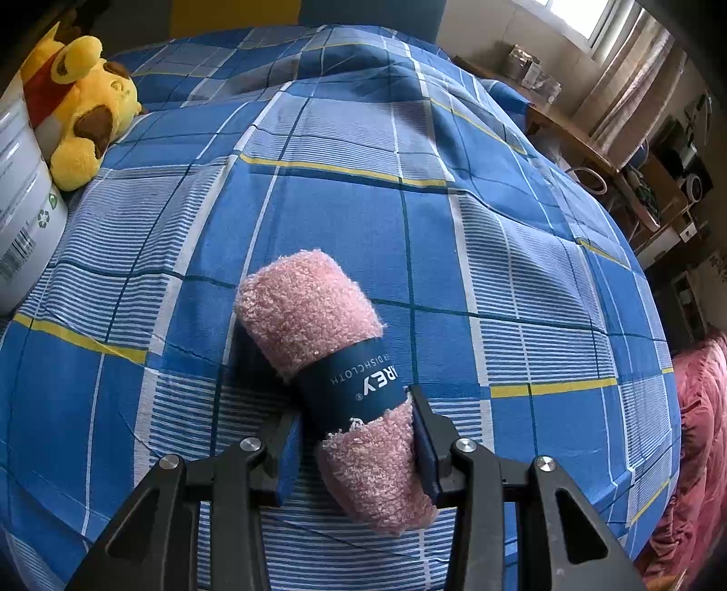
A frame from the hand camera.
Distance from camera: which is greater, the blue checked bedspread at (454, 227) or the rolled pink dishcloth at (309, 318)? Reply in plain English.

The blue checked bedspread is farther.

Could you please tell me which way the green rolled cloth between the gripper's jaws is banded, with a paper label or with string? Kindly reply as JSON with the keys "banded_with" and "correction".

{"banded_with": "paper label", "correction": "The rolled cloth is pink, not green."}

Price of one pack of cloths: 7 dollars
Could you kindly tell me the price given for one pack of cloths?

7 dollars

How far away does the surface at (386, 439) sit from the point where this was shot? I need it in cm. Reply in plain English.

9.0 cm.

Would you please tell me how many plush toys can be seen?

There is one plush toy in view.

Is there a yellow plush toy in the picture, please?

Yes, there is.

